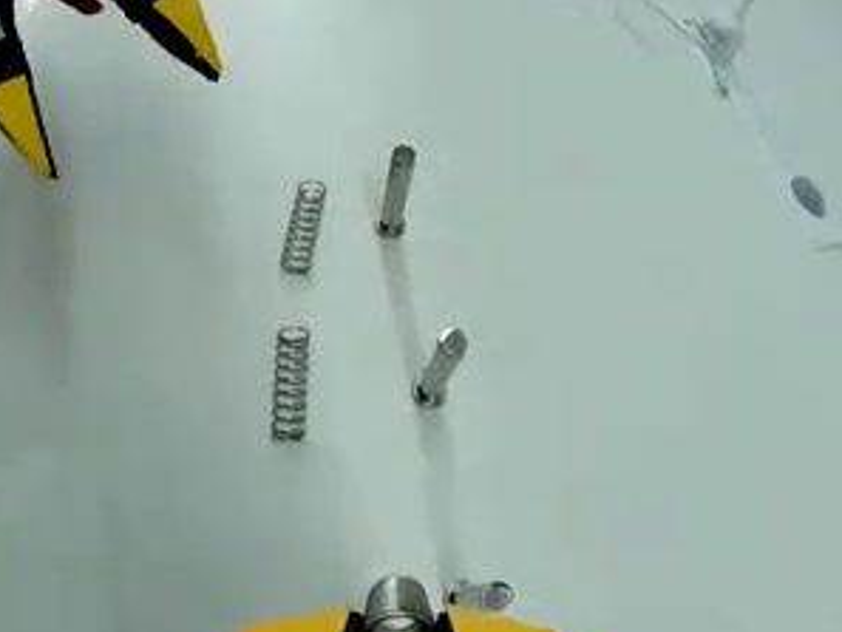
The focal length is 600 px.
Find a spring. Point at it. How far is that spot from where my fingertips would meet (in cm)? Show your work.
Where the fingertips would meet: pixel (419, 604), depth ≈ 12.5 cm
Spring: pixel (293, 338), depth ≈ 27.6 cm
Forward = object depth − fingertip depth = 27.6 − 12.5 = 15.1 cm
Right of the fingertips ≈ -5.5 cm
Down from the fingertips ≈ -5.8 cm
Total distance = √(forward² + right² + down²) = √(15.1² + (-5.5)² + (-5.8)²) = 17.1 cm
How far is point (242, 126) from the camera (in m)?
0.34
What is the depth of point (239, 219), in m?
0.31
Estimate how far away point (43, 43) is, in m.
0.36
